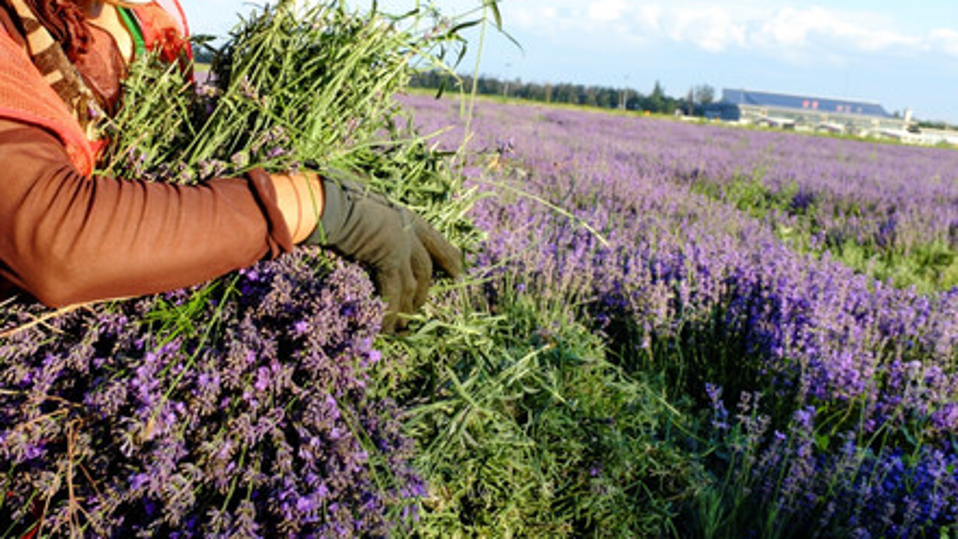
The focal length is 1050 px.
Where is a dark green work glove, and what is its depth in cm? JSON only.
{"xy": [385, 244], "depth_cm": 103.6}
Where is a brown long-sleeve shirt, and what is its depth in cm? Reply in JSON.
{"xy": [44, 181], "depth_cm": 88.6}
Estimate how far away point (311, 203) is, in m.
1.010
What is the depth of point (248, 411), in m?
0.929
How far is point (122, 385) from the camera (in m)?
0.912
